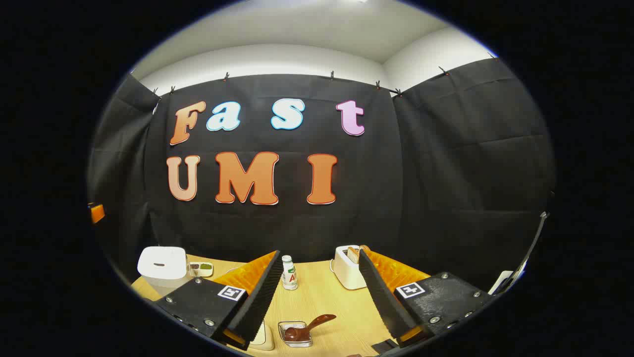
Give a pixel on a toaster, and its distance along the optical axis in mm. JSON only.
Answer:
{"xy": [347, 267], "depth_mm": 514}

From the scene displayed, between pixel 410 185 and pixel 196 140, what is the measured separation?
1438 millimetres

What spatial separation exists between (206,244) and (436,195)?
1.452 m

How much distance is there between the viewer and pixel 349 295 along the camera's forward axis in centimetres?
46.6

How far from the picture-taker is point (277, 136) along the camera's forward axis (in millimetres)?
856

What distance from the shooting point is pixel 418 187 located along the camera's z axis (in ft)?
2.919

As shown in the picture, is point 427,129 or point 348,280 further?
point 427,129

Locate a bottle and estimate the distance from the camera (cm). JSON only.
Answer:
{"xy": [289, 272], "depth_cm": 52.3}

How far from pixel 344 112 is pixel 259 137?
567mm

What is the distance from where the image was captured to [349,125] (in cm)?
94.5

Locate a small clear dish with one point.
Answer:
[294,334]

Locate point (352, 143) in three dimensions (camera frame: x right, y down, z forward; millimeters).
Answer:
(219, -275, 950)

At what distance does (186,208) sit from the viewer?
2.406 ft

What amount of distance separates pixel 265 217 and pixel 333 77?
118.2cm

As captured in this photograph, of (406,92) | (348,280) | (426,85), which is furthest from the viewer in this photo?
(406,92)

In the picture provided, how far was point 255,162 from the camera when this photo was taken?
0.825 metres

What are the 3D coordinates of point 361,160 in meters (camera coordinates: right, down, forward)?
(0.275, -0.152, 0.959)

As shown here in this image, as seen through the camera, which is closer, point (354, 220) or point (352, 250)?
point (352, 250)

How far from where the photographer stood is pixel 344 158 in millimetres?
936

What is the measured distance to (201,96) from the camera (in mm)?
737
